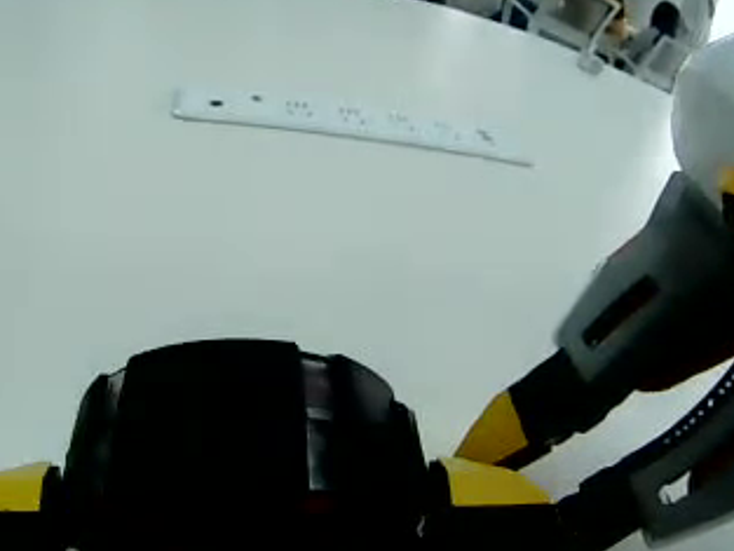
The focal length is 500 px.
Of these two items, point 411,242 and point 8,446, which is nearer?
point 8,446

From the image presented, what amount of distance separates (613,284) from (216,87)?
0.317 m

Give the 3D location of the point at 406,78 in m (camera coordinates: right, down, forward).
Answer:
(0.046, -0.196, 0.475)

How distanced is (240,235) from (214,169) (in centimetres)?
5.8

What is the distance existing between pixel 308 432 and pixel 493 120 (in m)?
0.440

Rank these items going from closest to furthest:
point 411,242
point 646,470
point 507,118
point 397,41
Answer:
point 646,470 → point 411,242 → point 507,118 → point 397,41

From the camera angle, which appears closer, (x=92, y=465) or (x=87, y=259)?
(x=92, y=465)

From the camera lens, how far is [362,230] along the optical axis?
0.271 meters

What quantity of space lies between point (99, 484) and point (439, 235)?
0.241 metres

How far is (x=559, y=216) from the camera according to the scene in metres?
0.357

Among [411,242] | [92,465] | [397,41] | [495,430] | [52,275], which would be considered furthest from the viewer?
[397,41]

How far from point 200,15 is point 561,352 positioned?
20.12 inches

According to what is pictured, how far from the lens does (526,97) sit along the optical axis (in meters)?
0.565

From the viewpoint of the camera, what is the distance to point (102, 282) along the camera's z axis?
0.627ft

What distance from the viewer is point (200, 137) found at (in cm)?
29.3

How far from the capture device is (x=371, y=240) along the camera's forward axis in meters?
0.267

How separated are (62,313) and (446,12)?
0.881 meters

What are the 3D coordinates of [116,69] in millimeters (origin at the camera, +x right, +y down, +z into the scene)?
(-194, -163, 332)

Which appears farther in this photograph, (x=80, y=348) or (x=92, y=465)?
(x=80, y=348)

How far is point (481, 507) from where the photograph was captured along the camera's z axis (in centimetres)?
9.1

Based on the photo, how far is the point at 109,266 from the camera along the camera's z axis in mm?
199

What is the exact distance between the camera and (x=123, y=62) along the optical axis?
34.4 cm

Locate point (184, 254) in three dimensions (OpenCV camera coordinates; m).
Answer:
(-0.084, -0.009, 0.219)
